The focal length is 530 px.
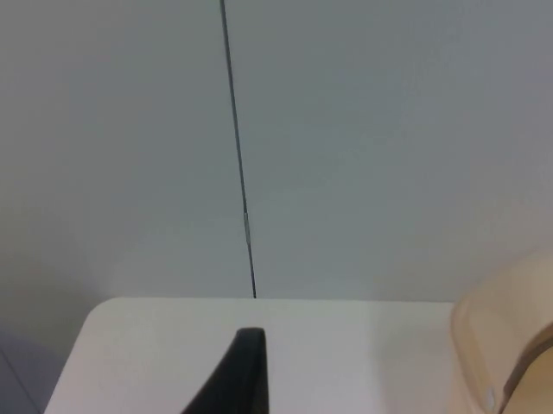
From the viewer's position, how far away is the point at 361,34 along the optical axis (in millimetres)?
466

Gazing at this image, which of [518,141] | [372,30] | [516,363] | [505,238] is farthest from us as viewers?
[505,238]

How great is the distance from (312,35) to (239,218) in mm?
230

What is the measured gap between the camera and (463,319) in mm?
486

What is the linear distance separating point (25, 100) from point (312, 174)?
0.973ft

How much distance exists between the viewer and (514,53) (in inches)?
18.55

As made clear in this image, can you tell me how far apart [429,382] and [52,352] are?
550 millimetres

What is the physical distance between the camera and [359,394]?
0.59m

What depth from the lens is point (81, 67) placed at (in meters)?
0.50

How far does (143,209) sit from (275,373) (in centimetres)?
24.3

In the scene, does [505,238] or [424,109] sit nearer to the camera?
[424,109]

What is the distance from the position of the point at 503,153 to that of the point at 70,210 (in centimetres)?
47.8

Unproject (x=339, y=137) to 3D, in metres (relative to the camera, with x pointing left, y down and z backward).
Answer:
(-0.060, -0.080, -0.535)

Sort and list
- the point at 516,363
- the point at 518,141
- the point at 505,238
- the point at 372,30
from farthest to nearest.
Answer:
1. the point at 505,238
2. the point at 518,141
3. the point at 372,30
4. the point at 516,363

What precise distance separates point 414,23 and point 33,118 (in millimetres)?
380

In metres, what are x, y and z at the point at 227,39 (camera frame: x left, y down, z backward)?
(0.046, -0.158, -0.474)

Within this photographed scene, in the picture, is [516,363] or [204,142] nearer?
[516,363]

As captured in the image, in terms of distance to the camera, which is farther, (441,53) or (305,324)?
(305,324)

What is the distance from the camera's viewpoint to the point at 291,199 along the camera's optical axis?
1.938ft

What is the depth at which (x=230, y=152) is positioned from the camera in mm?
554

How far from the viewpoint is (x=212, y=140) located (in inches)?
21.48

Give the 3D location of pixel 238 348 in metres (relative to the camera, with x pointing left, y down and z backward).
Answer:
(0.008, 0.026, -0.105)

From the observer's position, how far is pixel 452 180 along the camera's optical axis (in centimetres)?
56.1
